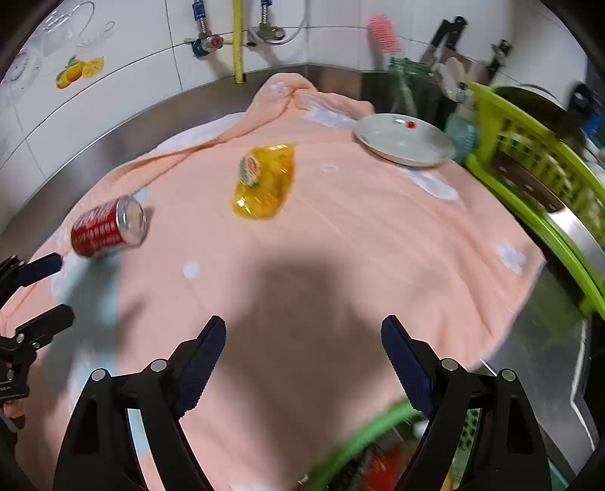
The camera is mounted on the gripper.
I'm trying to tell which is farther from the camera, point [177, 423] or point [155, 326].
Answer:
Point [155, 326]
Which is the far one, point [358, 303] or point [238, 100]?
Answer:
Point [238, 100]
What's the camera depth reading for point [306, 102]? Give it in centimeters. Roughly is fine. Don't use digits.
Answer:
Forty-five centimetres
Find the depth of point [394, 270]. Give it in centimeters. Roughly is fine. Don't use digits.
Answer:
Twenty-one centimetres
I want to know how far point [358, 303] is from point [177, 423]. Give it in centimeters. Roughly is fine. Don't use digits.
Answer:
Seventeen centimetres
In this picture, how far from the camera is point [387, 139]? Give it in centimeters. Roughly is fine. Don't use digits.
Answer:
Thirty-six centimetres
